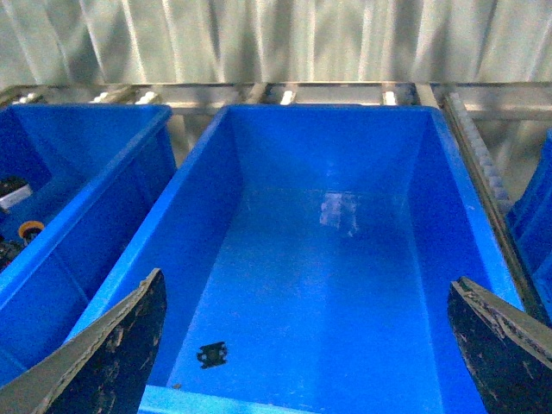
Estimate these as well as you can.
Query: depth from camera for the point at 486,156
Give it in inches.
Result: 26.0
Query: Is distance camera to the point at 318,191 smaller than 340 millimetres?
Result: No
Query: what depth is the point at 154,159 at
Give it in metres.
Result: 0.584
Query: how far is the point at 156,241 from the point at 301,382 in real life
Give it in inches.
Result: 9.1
